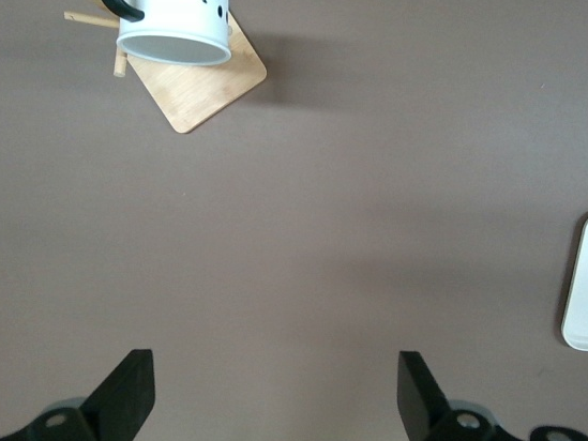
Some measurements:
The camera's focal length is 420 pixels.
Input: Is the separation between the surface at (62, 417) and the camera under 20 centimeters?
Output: yes
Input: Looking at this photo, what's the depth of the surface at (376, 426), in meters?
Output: 0.677 meters
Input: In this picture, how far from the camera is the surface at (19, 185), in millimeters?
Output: 647 millimeters
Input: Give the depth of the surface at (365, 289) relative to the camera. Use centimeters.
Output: 64.2 centimeters
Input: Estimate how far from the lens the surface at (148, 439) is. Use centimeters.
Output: 70.4 centimeters
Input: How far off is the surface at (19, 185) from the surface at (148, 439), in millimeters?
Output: 464 millimeters
